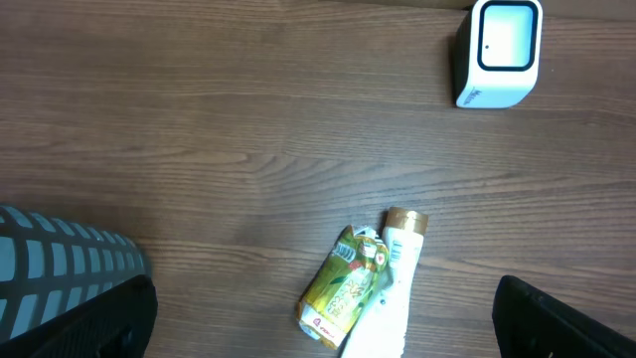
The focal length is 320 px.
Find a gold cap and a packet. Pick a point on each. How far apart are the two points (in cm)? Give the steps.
Gold cap: pixel (404, 219), depth ≈ 37.7 cm
Packet: pixel (334, 299), depth ≈ 36.0 cm
Difference in the image plane ≈ 12.1 cm
Depth difference = 37.7 - 36.0 = 1.7 cm
Total distance = √(difference in the image plane² + depth difference²) = √(12.1² + 1.7²) = 12.2 cm
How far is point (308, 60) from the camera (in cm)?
47.2
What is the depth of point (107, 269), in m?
0.30
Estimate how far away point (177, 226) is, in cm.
41.9
